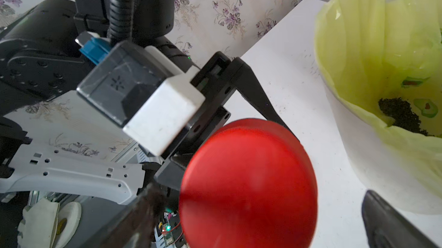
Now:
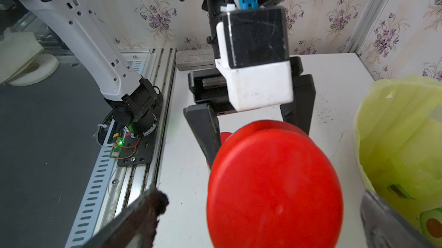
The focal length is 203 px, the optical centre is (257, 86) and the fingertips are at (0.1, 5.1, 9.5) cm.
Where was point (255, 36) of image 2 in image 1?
[118, 86]
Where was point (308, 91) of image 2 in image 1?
[243, 72]
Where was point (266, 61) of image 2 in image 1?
[146, 97]
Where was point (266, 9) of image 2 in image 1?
[109, 56]
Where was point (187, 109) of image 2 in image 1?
[161, 175]
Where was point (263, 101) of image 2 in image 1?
[172, 130]
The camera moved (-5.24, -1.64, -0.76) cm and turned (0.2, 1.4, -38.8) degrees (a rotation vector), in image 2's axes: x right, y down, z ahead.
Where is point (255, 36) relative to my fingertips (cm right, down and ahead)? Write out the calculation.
In image 1: (118, 86)
Lens distortion: small
Without the rotation = (118, 86) rotated by (-0.2, -1.4, 38.8) degrees = (142, -3)
Disparity in x = 142 - 255 = -113 px
Pixels from centre = 142 - 257 = -115 px
Depth = (focal length * move right - pixels from centre * move ahead) / disparity = (203 * (-5.24) - (-115) * (-0.76)) / (-113) = (-1063.72 - 87.4) / (-113) = -1151.12 / (-113) = 10.2 cm
Right of the camera: about -0.1 cm
Down from the camera: about -2.3 cm
From the fingertips = (right, down, depth) - fingertips = (-0.1, -2.3, 10.2) - (0.1, 5.1, 9.5) = (-0.2, -7.4, 0.7) cm
Between the fingers? no
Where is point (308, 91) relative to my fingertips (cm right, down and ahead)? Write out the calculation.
In image 1: (243, 72)
Lens distortion: small
Without the rotation = (243, 72) rotated by (-0.2, -1.4, 38.8) degrees = (250, 65)
Disparity in x = 250 - 308 = -58 px
Pixels from centre = 250 - 257 = -7 px
Depth = (focal length * move right - pixels from centre * move ahead) / disparity = (203 * (-5.24) - (-7) * (-0.76)) / (-58) = (-1063.72 - 5.32) / (-58) = -1069.04 / (-58) = 18.4 cm
Right of the camera = (x - centre x) * depth / focal length = (308 - 257) * 18.4 / 203 = 4.6 cm
Down from the camera = (y - centre y) * depth / focal length = (91 - 86) * 18.4 / 203 = 0.5 cm
From the fingertips = (right, down, depth) - fingertips = (4.6, 0.5, 18.4) - (0.1, 5.1, 9.5) = (4.5, -4.6, 8.9) cm
Between the fingers? no
